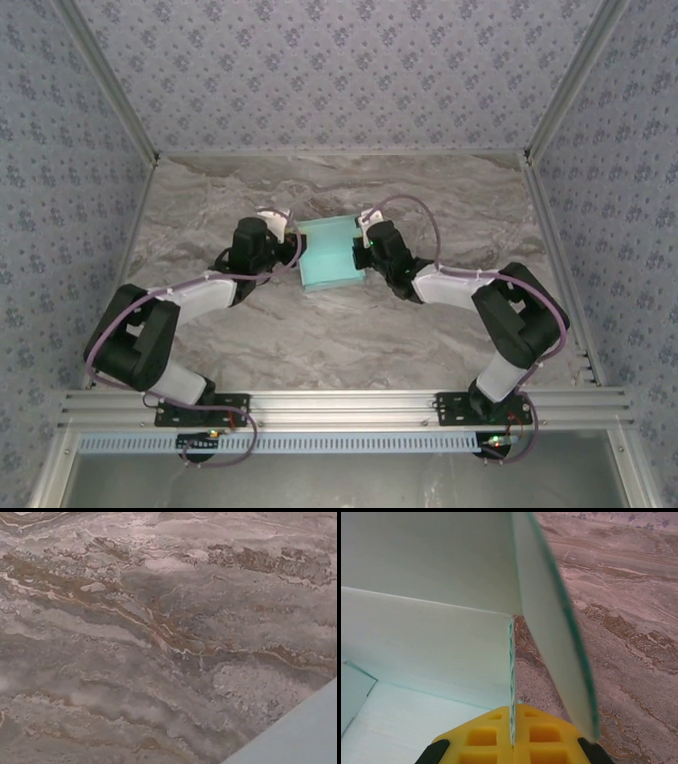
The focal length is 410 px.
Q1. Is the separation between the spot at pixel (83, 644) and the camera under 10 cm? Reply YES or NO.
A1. NO.

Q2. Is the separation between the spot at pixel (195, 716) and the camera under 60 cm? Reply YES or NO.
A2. YES.

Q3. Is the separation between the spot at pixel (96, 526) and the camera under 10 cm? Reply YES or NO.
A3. NO.

